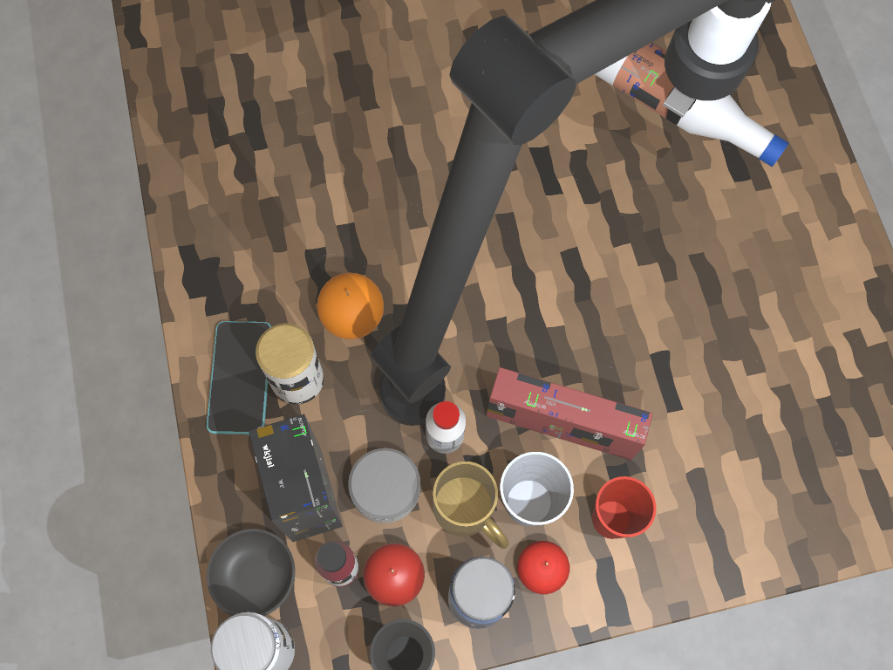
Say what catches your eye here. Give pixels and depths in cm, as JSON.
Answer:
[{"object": "bottle", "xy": [337, 564], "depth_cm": 106.3}]

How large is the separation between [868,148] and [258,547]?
1789 millimetres

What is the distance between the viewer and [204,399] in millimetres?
1241

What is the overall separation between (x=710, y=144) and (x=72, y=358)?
1.414 m

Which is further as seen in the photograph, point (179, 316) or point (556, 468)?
point (179, 316)

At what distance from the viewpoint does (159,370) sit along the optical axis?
211.9 centimetres

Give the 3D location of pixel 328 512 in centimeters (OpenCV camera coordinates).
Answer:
(-12.7, 19.1, 107.9)

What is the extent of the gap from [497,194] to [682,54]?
0.939 feet

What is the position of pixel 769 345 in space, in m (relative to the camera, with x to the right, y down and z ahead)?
(0.412, 0.014, 1.276)

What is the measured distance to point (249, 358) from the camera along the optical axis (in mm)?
1250

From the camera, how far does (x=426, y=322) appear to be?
988mm

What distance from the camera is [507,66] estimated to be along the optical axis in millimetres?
686

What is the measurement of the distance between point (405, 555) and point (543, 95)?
2.019 feet

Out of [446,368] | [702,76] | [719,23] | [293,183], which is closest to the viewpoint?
[719,23]

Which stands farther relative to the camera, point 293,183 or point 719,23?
point 293,183

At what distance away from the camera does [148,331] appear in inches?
84.49

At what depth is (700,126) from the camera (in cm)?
106.1

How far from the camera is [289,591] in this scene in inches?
44.87
